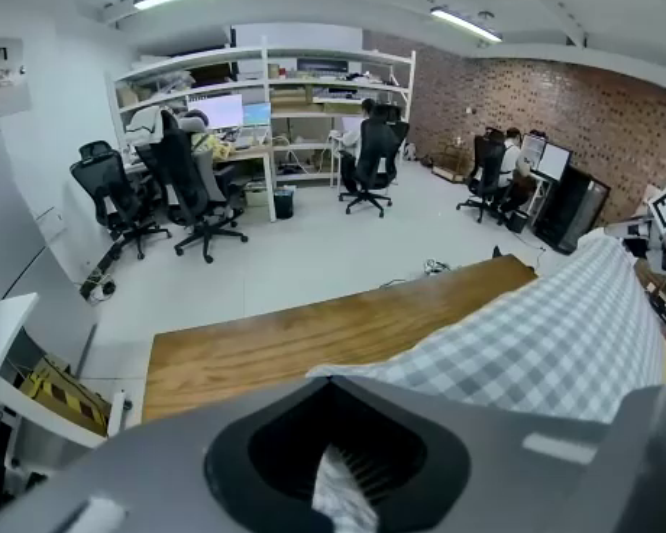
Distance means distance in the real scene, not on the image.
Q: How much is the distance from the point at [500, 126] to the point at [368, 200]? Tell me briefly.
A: 2.58 m
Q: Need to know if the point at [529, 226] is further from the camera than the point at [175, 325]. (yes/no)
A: Yes.
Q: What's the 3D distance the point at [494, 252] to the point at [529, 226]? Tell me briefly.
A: ~1.98 m
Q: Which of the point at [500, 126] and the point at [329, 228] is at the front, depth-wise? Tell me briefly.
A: Closer: the point at [329, 228]
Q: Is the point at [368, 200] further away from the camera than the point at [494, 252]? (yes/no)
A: Yes.
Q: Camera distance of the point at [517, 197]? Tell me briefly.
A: Its depth is about 2.19 m.
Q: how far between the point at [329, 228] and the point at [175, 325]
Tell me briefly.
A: The distance is about 1.47 m.
